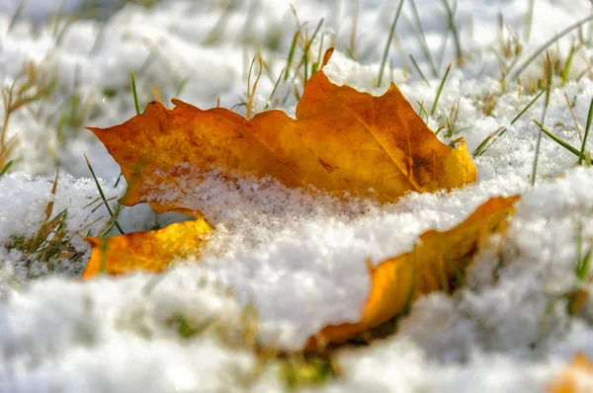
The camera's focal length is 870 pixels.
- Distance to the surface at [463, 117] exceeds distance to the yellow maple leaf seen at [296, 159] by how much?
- Roughly 0.045 m.
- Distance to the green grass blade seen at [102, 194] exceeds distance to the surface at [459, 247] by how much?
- Roughly 0.042 m.
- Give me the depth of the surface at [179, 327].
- Roughly 0.181 m.
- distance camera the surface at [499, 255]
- Roughly 0.192 m.
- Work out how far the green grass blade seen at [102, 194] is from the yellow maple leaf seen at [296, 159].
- Roughly 0.054 m.
